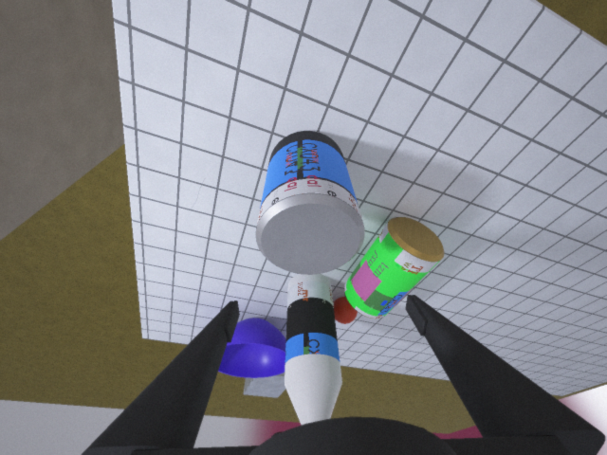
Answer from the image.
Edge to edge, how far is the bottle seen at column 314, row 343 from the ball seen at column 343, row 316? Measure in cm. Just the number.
1.2
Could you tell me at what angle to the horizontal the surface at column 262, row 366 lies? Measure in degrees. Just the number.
71
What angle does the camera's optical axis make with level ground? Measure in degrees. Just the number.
49
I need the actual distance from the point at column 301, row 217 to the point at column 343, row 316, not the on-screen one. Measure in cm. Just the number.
26.3
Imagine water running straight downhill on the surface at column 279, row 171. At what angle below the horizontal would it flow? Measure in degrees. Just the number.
90
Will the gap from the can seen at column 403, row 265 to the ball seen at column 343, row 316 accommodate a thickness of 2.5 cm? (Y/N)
Y
